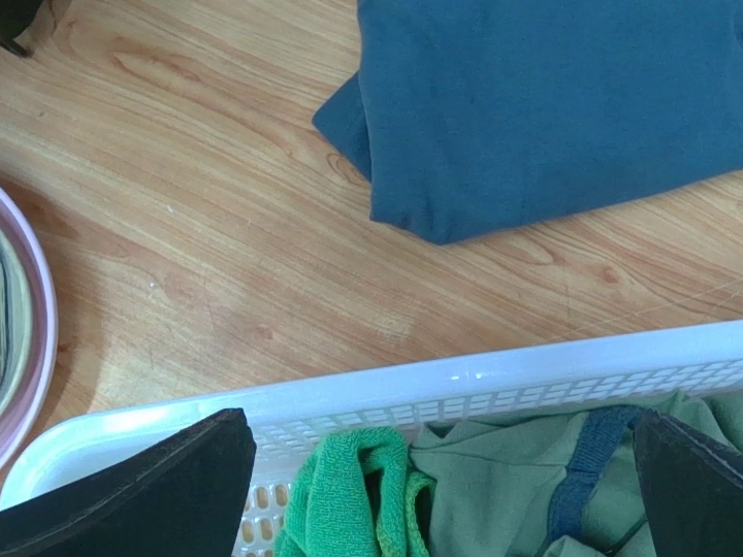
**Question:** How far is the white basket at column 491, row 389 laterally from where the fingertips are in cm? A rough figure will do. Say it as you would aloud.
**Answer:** Right: two centimetres.

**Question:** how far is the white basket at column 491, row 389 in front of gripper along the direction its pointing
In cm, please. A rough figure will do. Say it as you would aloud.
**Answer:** Six centimetres.

